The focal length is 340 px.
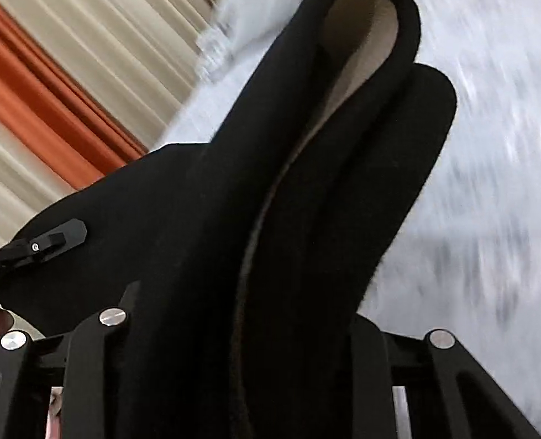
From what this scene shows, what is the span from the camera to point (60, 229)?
0.19 m

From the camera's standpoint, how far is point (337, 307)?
0.08 meters

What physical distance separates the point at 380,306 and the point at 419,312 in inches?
1.65

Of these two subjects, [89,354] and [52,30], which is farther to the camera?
[52,30]

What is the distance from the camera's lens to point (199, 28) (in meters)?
2.01

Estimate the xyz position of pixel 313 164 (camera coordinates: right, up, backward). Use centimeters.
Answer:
(1.0, 1.2, -7.8)

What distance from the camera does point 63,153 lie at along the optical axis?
4.134 feet

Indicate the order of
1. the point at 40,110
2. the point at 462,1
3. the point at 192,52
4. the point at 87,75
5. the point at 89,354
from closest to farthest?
the point at 89,354 → the point at 462,1 → the point at 40,110 → the point at 87,75 → the point at 192,52

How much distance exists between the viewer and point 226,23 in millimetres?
1106

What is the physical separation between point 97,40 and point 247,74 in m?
1.07

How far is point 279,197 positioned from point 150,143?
1811 millimetres

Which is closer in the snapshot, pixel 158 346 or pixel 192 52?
pixel 158 346

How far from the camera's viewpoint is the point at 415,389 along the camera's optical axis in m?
0.08

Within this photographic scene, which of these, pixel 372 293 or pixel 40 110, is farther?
pixel 40 110

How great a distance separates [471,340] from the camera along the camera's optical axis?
243 mm

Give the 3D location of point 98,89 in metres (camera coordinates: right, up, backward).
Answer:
(-0.867, 0.639, -1.469)

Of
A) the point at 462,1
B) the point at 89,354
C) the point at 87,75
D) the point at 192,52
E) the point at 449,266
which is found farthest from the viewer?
the point at 192,52

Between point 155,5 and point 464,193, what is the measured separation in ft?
6.88

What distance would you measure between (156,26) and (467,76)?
1891 mm

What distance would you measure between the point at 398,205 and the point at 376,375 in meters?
0.04

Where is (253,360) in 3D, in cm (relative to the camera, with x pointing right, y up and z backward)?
(-0.3, -3.3, -7.4)

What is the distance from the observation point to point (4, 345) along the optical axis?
0.06m

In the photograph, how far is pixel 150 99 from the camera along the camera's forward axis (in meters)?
1.72
